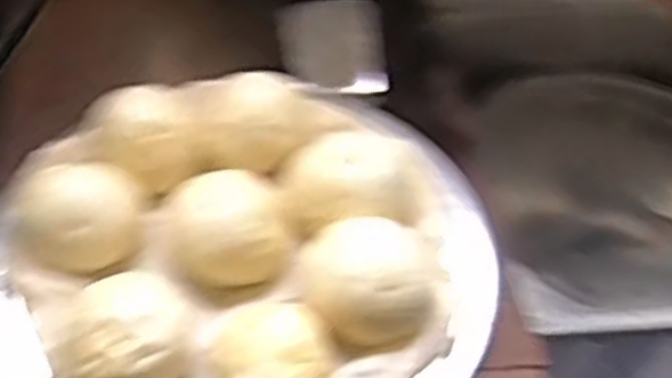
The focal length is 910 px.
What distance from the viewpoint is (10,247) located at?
62.7 centimetres

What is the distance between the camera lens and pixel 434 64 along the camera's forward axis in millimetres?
836

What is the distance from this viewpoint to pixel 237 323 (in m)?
0.594

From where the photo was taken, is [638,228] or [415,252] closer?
[415,252]

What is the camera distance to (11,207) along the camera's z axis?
2.047 ft

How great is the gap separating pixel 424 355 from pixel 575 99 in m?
0.513

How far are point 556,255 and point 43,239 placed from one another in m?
0.483

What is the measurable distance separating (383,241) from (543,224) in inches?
12.33

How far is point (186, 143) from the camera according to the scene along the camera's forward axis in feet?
2.202

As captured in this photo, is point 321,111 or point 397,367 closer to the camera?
point 397,367

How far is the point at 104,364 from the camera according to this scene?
1.756 feet

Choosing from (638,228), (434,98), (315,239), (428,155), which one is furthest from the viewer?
(638,228)

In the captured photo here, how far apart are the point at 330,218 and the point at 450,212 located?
3.74 inches

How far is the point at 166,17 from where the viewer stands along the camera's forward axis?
0.798 metres

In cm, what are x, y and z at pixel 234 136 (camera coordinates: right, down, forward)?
(-7.5, -3.9, 67.2)

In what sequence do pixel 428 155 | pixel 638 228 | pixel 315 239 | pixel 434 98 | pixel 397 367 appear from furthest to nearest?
pixel 638 228 → pixel 434 98 → pixel 428 155 → pixel 315 239 → pixel 397 367

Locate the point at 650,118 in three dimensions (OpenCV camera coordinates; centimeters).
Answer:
(33.8, -7.5, 99.9)

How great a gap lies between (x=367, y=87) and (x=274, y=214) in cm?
20.6

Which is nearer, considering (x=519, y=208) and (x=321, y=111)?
(x=321, y=111)

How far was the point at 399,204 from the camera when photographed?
2.144ft

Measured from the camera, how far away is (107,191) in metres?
0.633

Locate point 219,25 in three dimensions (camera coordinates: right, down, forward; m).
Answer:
(-0.104, -0.145, 0.816)

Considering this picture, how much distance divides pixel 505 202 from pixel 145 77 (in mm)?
360
